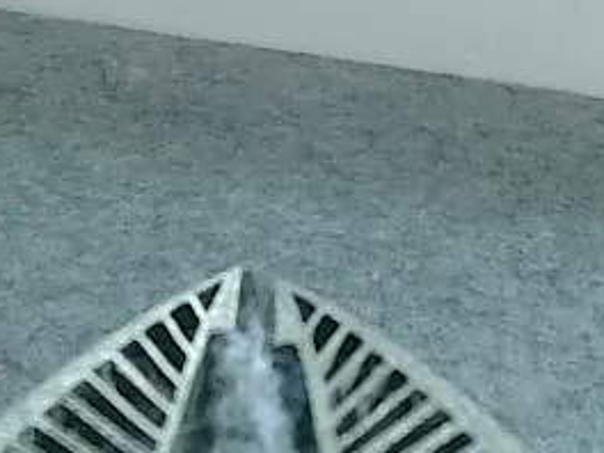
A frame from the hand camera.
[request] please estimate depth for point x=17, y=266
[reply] In this image, the depth of point x=17, y=266 is roughly 331 millimetres.
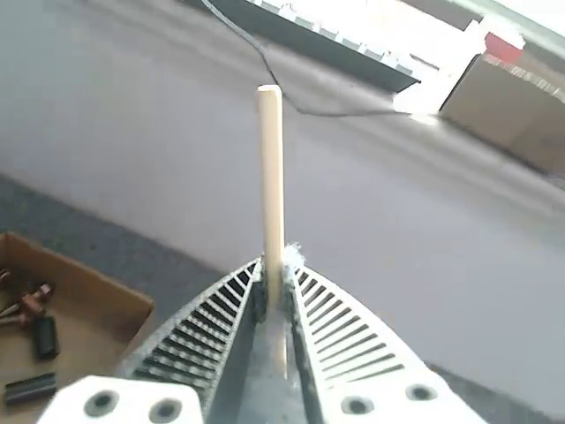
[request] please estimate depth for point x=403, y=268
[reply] In this image, the depth of point x=403, y=268 is roughly 444 millimetres.
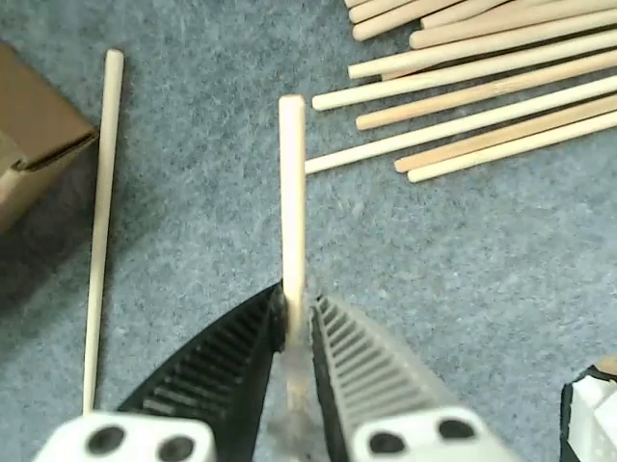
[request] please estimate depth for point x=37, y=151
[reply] In this image, the depth of point x=37, y=151 is roughly 134 millimetres.
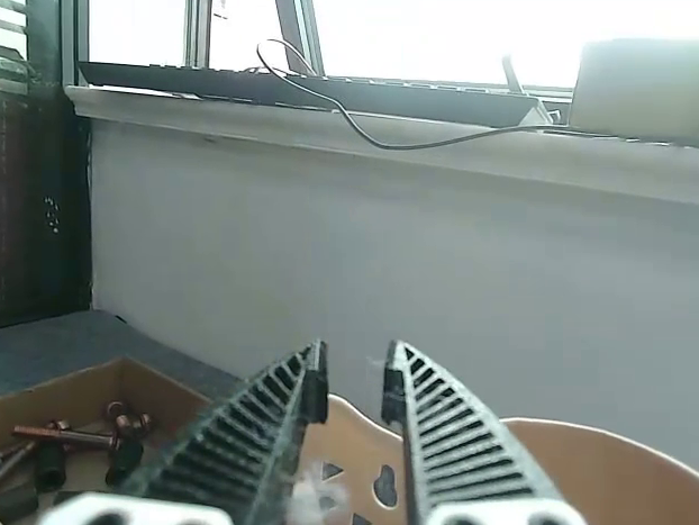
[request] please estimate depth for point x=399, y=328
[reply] In this image, the depth of point x=399, y=328 is roughly 426 millimetres.
